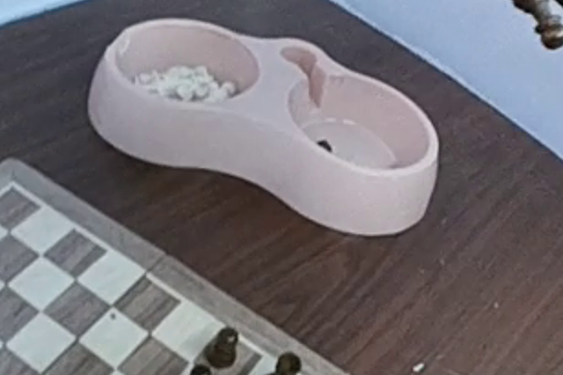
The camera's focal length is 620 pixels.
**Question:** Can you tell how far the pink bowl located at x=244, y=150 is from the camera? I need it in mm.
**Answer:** ~471 millimeters

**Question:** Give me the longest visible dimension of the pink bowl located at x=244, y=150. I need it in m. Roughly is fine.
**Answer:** ~0.29 meters

